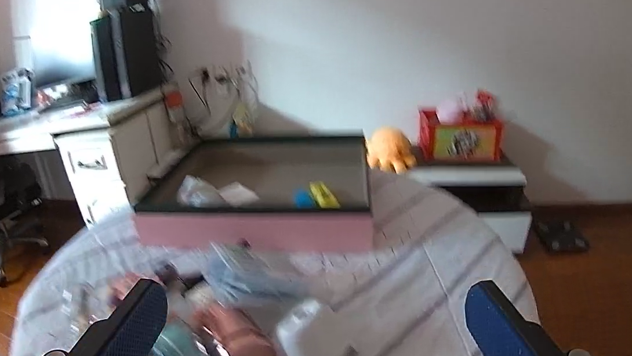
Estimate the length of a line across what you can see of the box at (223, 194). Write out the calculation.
Physical size ≈ 30.6 cm
Edges: (144, 196), (369, 193)
Apparent size = √((369 - 144)² + (196 - 193)²) = 225 px
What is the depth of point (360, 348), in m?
0.263
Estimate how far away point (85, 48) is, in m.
1.383
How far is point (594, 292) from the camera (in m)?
1.099
